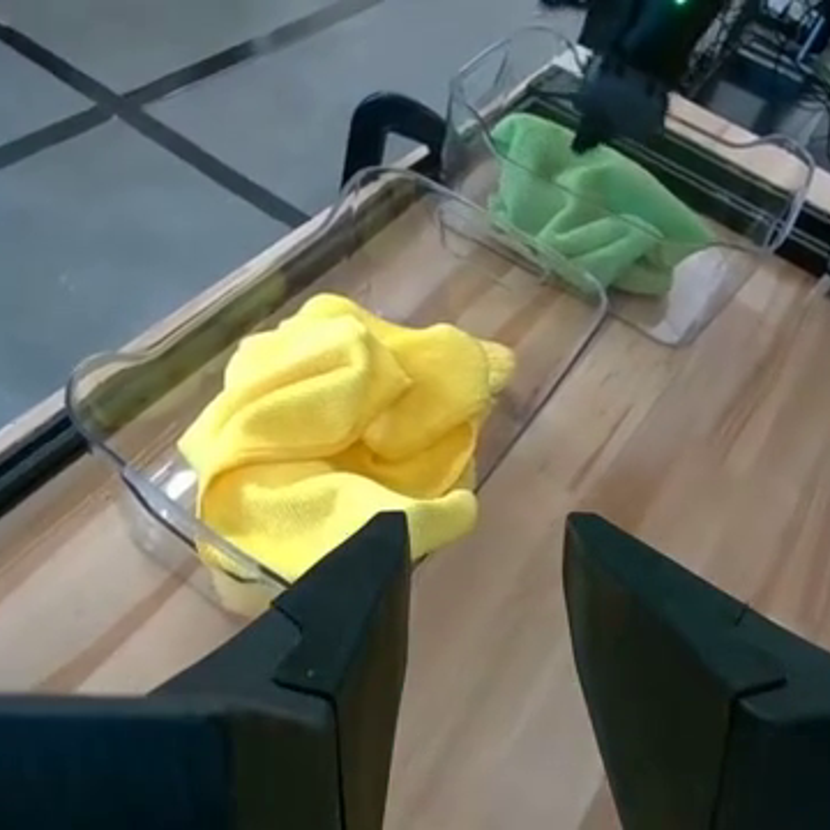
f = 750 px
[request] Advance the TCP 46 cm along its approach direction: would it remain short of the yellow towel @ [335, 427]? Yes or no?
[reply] No
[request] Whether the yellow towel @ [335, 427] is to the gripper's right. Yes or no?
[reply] No
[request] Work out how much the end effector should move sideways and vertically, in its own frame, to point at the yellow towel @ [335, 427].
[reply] 5.4 cm left; 6.7 cm down
